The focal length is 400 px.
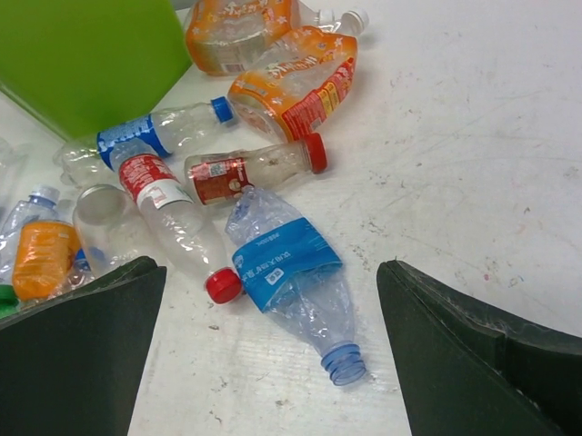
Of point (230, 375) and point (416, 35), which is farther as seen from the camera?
point (416, 35)

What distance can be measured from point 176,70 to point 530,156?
47.4 cm

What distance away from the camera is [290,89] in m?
0.428

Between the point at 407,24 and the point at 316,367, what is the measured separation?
0.437 m

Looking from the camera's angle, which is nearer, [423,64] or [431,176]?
[431,176]

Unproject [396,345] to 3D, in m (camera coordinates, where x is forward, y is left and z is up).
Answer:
(0.130, -0.035, -0.042)

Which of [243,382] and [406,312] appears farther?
[243,382]

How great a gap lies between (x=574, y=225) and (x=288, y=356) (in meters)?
0.271

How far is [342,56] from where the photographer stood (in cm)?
44.1

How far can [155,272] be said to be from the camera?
0.467 feet

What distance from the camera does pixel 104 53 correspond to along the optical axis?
48.0 centimetres

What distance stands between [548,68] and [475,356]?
1.497 ft

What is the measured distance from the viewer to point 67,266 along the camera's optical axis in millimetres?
433

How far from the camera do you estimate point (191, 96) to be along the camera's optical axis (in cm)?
56.3

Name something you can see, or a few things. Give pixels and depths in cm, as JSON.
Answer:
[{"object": "crushed blue-labelled bottle", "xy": [286, 263], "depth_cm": 35.5}]

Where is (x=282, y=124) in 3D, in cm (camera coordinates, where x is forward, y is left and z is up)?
(42.0, 1.0, 9.9)

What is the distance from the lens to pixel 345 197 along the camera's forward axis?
0.416m

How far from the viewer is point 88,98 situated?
49.0 cm
